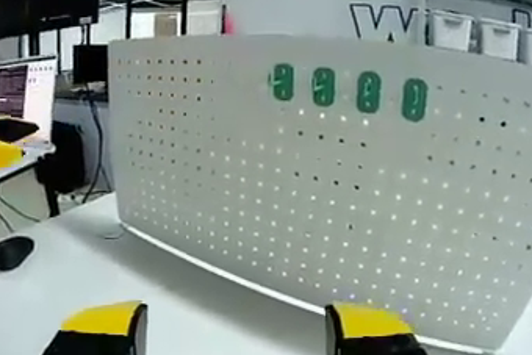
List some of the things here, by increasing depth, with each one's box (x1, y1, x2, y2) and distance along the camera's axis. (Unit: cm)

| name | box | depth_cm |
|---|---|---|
| white storage bin | [479, 19, 519, 61] | 152.8 |
| white storage bin | [430, 9, 473, 52] | 167.1 |
| computer monitor | [72, 45, 108, 84] | 267.8 |

